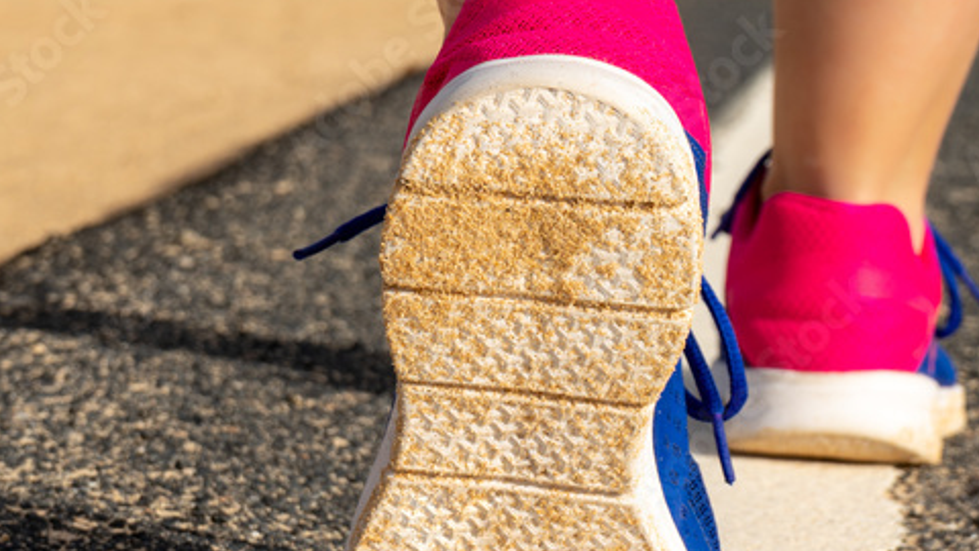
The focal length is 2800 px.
the white midsole @ (x=843, y=405) or the pink running shoe @ (x=547, y=329) nearer to camera
The pink running shoe.
how far between the white midsole @ (x=843, y=405) and the pink running shoe @ (x=547, y=329)
Roughly 22.0 centimetres.
